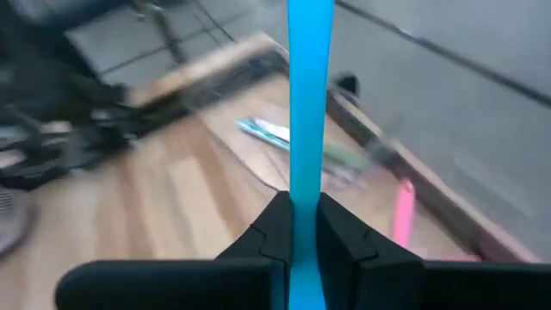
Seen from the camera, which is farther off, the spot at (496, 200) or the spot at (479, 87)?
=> spot at (479, 87)
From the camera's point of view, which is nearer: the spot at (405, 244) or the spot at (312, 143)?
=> spot at (312, 143)
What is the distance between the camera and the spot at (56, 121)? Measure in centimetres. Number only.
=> 43.1
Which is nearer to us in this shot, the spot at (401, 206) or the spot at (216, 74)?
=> spot at (401, 206)
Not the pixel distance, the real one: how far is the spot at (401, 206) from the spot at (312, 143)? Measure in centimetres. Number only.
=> 29.5
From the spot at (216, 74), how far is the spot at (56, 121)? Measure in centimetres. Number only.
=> 28.7
